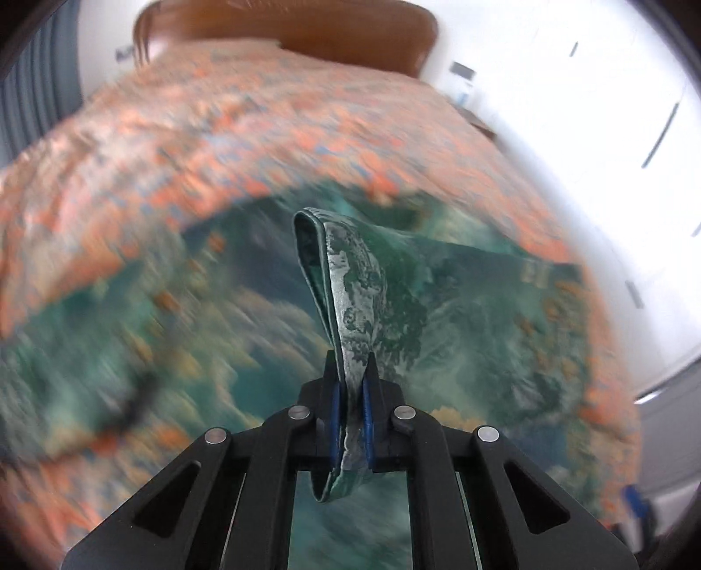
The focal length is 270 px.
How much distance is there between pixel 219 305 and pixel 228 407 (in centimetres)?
8.6

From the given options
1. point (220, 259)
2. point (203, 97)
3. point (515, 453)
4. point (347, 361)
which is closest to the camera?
point (515, 453)

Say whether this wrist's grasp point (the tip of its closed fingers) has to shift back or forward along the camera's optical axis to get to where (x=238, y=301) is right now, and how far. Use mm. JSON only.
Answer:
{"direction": "forward", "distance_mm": 89}

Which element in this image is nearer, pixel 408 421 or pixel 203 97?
pixel 408 421

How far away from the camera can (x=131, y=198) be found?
0.27 meters

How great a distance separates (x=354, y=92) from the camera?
74.2 centimetres

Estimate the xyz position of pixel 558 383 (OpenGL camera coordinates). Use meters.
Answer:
(0.253, -0.112, -0.235)

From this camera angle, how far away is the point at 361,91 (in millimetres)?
760

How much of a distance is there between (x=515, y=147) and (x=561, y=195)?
0.57 m

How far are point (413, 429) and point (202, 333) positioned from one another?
0.609ft

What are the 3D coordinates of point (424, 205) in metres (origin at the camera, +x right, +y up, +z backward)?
(0.105, 0.114, -0.343)

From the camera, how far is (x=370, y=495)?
0.503 feet

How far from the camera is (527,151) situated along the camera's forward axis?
1.40 m

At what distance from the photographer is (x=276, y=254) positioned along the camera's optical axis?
0.829 feet

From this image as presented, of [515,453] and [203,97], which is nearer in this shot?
[515,453]

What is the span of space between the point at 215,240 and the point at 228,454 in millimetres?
222

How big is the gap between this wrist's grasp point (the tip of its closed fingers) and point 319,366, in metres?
0.09

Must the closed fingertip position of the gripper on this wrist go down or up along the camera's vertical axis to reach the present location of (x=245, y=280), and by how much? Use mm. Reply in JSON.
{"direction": "up", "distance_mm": 43}

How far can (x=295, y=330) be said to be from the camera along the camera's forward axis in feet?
0.72

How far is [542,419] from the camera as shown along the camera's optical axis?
204 mm

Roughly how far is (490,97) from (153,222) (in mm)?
2278

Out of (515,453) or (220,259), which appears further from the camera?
(220,259)

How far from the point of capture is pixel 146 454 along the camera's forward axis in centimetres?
13.0

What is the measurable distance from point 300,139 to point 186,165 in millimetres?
211

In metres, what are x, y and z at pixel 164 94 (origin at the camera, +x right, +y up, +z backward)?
(-0.593, 0.633, -0.549)

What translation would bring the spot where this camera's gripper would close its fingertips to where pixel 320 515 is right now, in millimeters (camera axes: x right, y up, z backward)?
(-18, -122, -8)

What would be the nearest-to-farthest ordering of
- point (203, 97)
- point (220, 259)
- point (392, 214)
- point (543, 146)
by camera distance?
point (220, 259) < point (392, 214) < point (203, 97) < point (543, 146)
